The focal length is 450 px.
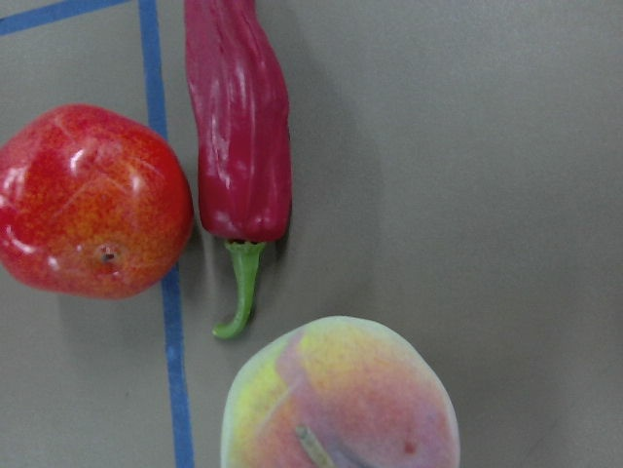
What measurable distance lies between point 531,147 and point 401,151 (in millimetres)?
55

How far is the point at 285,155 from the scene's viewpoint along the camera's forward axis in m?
0.197

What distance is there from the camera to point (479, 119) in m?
0.197

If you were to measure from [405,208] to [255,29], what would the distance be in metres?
0.102

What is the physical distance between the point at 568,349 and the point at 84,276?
0.194 m

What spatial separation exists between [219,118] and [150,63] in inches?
3.11

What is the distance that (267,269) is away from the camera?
215 mm

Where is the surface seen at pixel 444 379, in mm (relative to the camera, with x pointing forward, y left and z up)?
(197, -58, -65)

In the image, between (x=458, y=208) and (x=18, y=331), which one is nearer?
(x=458, y=208)

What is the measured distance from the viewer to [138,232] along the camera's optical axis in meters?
0.164

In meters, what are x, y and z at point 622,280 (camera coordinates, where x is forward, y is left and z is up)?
(0.184, -0.127, -0.020)

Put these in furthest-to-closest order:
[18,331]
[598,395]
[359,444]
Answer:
[18,331] → [598,395] → [359,444]

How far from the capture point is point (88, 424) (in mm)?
233

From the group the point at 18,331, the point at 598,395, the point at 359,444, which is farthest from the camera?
the point at 18,331

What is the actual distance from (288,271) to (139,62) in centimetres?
13.4

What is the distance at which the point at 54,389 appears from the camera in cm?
23.8

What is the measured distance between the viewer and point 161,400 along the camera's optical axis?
0.224 metres

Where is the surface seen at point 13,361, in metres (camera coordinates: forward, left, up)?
(0.244, 0.163, -0.070)

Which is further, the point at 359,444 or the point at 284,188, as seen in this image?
the point at 284,188

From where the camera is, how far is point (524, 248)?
0.629ft

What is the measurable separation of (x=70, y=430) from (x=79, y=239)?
0.138m

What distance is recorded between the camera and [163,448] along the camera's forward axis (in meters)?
0.223
